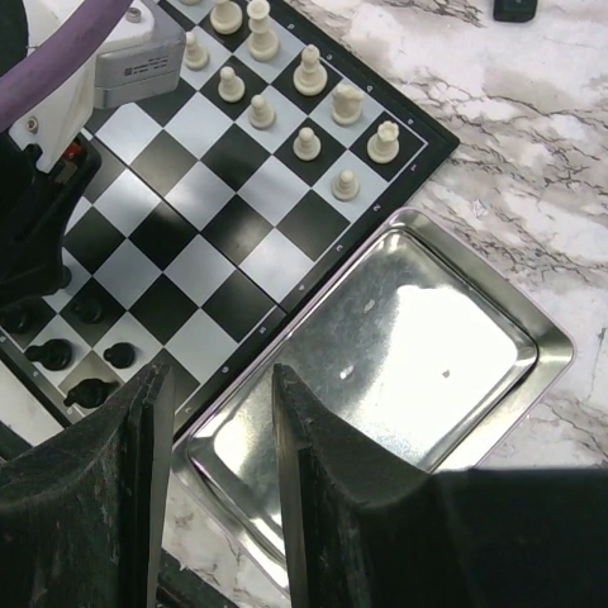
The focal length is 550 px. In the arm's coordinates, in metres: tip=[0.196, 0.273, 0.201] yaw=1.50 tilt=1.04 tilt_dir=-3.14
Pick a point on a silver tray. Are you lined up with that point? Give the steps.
Silver tray: pixel (428, 354)
Spot straight below the gripper: (274, 388)
Offset right in the picture ≈ 0.090 m
Offset up in the picture ≈ 0.018 m
Picture right, in the arm's axes = (cos(yaw), sin(yaw)) = (cos(1.50), sin(1.50)) = (0.071, 0.997)
Picture up, in the arm's axes = (-sin(yaw), cos(yaw)) = (-0.997, 0.071)
Move = offset right × picture right + offset up × picture up = 0.090 × (0.071, 0.997) + 0.018 × (-0.997, 0.071) = (-0.012, 0.091) m
New position = tip + move = (0.196, 0.273) + (-0.012, 0.091) = (0.184, 0.364) m
Length of the move = √((-0.012)² + 0.091²) = 0.092 m
Lined up (within 0.02 m)? 0.092 ≥ 0.02, so no
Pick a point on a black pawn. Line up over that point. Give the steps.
Black pawn: pixel (119, 355)
Spot straight below the gripper: (274, 388)
Offset right in the picture ≈ -0.090 m
Offset up in the picture ≈ 0.020 m
Picture right, in the arm's axes = (cos(yaw), sin(yaw)) = (cos(1.50), sin(1.50)) = (0.071, 0.997)
Picture up, in the arm's axes = (-sin(yaw), cos(yaw)) = (-0.997, 0.071)
Move = offset right × picture right + offset up × picture up = -0.090 × (0.071, 0.997) + 0.020 × (-0.997, 0.071) = (-0.026, -0.088) m
New position = tip + move = (0.196, 0.273) + (-0.026, -0.088) = (0.170, 0.185) m
Length of the move = √((-0.026)² + (-0.088)²) = 0.092 m
Already lined up (within 0.02 m)? 0.092 ≥ 0.02, so no
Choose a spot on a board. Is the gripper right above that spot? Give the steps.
Board: pixel (212, 227)
Spot straight below the gripper: (274, 388)
Offset right in the picture ≈ -0.034 m
Offset up in the picture ≈ 0.095 m
Picture right, in the arm's axes = (cos(yaw), sin(yaw)) = (cos(1.50), sin(1.50)) = (0.071, 0.997)
Picture up, in the arm's axes = (-sin(yaw), cos(yaw)) = (-0.997, 0.071)
Move = offset right × picture right + offset up × picture up = -0.034 × (0.071, 0.997) + 0.095 × (-0.997, 0.071) = (-0.097, -0.027) m
New position = tip + move = (0.196, 0.273) + (-0.097, -0.027) = (0.099, 0.246) m
Length of the move = √((-0.097)² + (-0.027)²) = 0.101 m
Lined up (within 0.02 m)? 0.101 ≥ 0.02, so no
